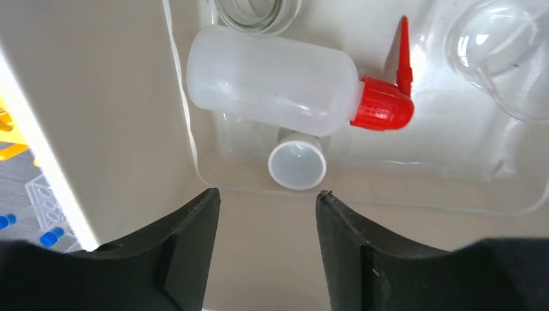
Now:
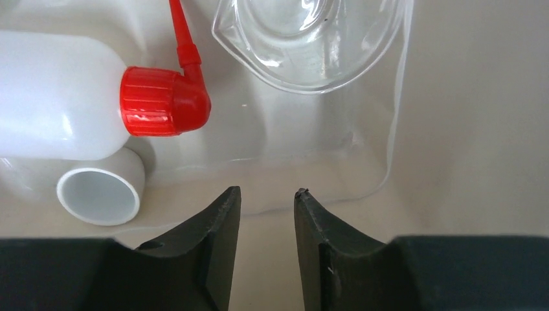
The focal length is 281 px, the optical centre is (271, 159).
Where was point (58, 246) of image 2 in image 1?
on the gripper
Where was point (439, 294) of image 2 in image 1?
on the gripper
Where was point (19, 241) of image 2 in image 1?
on the gripper
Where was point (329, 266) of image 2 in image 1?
on the gripper
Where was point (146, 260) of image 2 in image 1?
on the gripper
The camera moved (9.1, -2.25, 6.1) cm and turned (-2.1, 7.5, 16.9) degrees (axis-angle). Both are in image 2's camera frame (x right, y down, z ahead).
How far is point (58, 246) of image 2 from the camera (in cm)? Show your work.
In image 1: it moves with the camera, so can't triangulate
Depth by eye ≈ 3.3 cm
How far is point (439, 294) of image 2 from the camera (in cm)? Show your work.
In image 1: it moves with the camera, so can't triangulate
Depth by eye ≈ 3.0 cm
